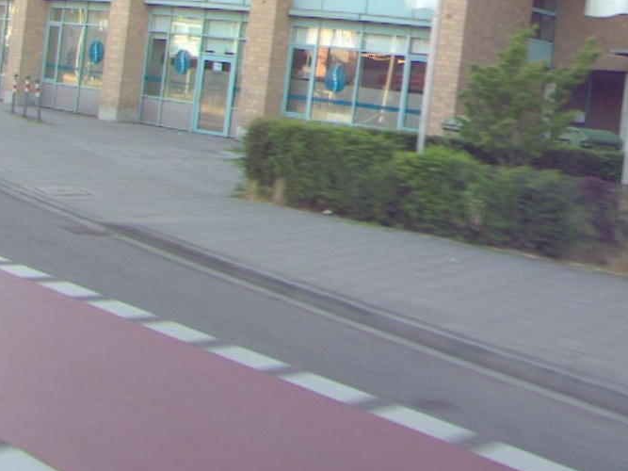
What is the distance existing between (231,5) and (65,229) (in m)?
17.4

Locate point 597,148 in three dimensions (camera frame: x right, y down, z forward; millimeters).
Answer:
(6108, -1766, 19475)

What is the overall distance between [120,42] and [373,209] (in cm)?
1906

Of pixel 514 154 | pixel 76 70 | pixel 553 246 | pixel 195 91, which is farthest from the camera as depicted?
pixel 76 70

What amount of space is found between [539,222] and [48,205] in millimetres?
6313

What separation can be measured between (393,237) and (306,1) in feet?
52.9

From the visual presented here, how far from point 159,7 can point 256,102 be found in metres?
5.23

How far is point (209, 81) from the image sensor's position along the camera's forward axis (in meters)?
27.6

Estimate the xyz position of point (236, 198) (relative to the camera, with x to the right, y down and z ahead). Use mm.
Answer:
(-1079, -545, 14160)

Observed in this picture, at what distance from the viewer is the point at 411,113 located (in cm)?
2411

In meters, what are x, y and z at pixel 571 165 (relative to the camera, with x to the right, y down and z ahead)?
(5.32, -1.35, 18.75)

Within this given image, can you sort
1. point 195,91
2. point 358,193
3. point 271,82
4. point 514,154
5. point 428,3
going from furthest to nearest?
point 195,91 → point 271,82 → point 514,154 → point 428,3 → point 358,193

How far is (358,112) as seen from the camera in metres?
25.0

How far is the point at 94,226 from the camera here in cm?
1134

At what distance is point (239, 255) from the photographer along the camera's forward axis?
9.41 meters

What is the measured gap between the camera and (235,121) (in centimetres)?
2723

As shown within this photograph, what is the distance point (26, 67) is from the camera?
108 feet

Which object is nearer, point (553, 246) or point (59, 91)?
point (553, 246)

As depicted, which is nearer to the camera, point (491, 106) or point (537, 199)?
point (537, 199)

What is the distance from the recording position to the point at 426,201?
1096 centimetres

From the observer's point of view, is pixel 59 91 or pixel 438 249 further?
pixel 59 91

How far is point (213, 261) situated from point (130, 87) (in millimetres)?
20944

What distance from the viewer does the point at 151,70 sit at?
29.6 m
